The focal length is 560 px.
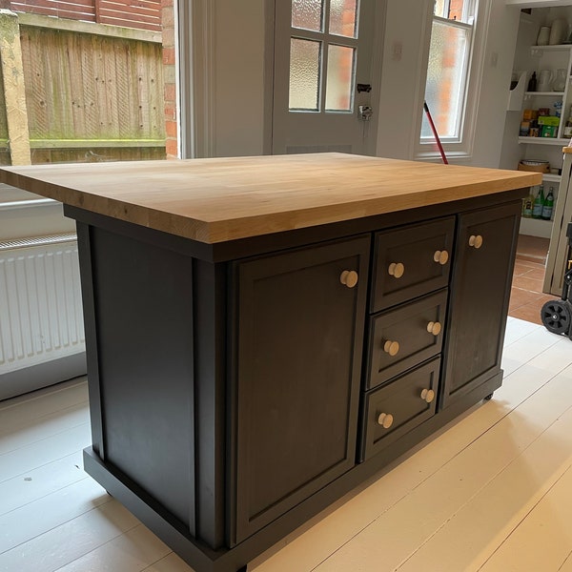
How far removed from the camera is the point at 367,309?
1.41 m

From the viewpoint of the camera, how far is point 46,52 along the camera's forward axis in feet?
6.68

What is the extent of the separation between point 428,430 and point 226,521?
844 millimetres

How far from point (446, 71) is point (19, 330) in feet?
11.8

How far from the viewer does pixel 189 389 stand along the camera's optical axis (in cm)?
119

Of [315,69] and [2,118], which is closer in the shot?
[2,118]

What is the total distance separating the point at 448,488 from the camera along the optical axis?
1662mm

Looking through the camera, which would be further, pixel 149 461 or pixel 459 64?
pixel 459 64

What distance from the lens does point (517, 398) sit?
7.31 feet

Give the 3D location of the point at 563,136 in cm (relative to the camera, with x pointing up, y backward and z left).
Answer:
(129, -480, -239)

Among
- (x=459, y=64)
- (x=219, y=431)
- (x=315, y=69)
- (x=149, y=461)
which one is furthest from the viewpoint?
(x=459, y=64)

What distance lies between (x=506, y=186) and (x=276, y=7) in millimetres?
1500

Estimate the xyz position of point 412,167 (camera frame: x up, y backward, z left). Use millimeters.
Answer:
(401, -1881, -427)

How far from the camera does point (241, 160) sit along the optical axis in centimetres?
186

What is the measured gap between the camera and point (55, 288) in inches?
80.0

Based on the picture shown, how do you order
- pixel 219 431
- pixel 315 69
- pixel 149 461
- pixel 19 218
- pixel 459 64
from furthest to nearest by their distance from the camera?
pixel 459 64 > pixel 315 69 > pixel 19 218 > pixel 149 461 > pixel 219 431

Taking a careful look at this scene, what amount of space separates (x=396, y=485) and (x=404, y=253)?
71 cm

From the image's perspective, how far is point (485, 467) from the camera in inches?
69.7

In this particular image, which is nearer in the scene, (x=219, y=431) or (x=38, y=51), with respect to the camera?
(x=219, y=431)

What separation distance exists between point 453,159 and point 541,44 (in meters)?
1.62

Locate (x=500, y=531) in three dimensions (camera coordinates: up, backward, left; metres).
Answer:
(-0.66, -1.49, -0.58)

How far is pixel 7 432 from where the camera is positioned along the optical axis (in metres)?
1.87

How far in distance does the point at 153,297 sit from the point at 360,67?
240cm
